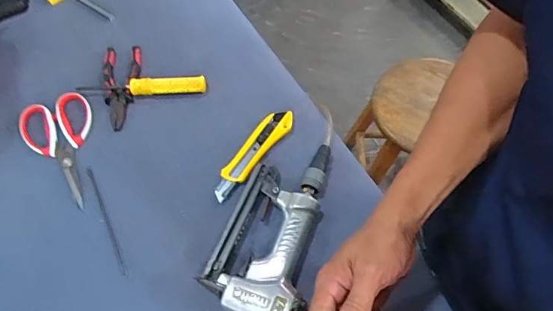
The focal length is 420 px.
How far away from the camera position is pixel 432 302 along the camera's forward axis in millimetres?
519

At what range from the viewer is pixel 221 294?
49.2 cm

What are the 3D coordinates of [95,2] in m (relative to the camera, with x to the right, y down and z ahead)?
(-0.332, -0.280, 0.774)

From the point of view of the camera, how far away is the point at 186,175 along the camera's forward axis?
1.982ft

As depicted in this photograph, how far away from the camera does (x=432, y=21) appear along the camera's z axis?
1.629m

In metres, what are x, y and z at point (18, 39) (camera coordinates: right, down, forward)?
(-0.450, -0.202, 0.732)

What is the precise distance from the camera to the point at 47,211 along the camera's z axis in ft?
1.840

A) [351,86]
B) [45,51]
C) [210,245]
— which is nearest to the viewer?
[210,245]

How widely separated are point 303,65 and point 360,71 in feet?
0.699

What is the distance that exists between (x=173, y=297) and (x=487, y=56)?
0.434 metres

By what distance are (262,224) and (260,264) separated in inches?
2.47

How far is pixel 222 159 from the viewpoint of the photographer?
609mm

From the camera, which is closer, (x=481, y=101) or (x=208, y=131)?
(x=481, y=101)

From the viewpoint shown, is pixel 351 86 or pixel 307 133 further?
pixel 351 86

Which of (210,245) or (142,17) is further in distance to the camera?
(142,17)

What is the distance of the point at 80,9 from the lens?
77.3 centimetres

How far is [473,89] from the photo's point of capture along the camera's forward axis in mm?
367

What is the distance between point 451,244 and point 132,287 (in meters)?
0.384

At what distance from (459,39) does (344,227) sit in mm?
1268

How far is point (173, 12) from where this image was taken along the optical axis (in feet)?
2.534

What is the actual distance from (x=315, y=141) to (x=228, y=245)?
0.206 metres

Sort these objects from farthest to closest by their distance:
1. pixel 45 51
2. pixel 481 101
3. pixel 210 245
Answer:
1. pixel 45 51
2. pixel 210 245
3. pixel 481 101

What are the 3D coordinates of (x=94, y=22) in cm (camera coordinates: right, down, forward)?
(-32.9, -23.9, 76.1)
